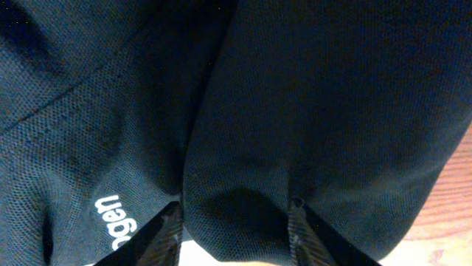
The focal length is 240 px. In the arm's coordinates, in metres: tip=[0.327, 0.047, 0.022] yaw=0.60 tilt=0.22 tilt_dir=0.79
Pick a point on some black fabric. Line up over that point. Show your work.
Black fabric: pixel (225, 106)
Going straight down, the gripper lands at: (229, 207)
Error right in the picture ≈ 0.001 m
Error up in the picture ≈ 0.040 m
Picture right, in the arm's axes = (cos(yaw), sin(yaw)) = (cos(0.60), sin(0.60)) = (0.825, 0.565)
Picture up, in the arm's axes = (-sin(yaw), cos(yaw)) = (-0.565, 0.825)
Move = error right * picture right + error up * picture up = 0.001 * (0.825, 0.565) + 0.040 * (-0.565, 0.825) = (-0.022, 0.034) m
Target = tip + move = (0.327, 0.047) + (-0.022, 0.034) = (0.305, 0.081) m
Distance to move = sqrt((-0.022)^2 + 0.034^2) = 0.040 m
Lined up before moving (within 0.02 m)? 0.040 >= 0.02, so no
